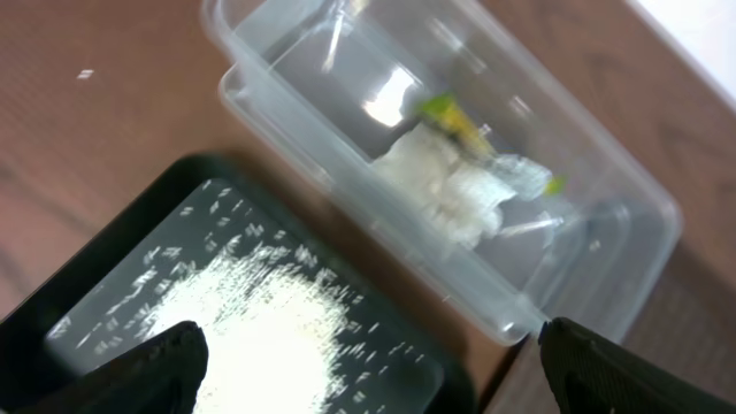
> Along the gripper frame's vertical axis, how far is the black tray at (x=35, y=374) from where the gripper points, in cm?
The gripper's vertical error to the black tray at (x=35, y=374), expressed in its own frame, is 13.0 cm down.
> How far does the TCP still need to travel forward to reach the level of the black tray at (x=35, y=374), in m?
0.096 m forward.
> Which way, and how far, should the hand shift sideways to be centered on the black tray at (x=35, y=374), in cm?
21.6 cm to the left to line up with the black tray at (x=35, y=374).
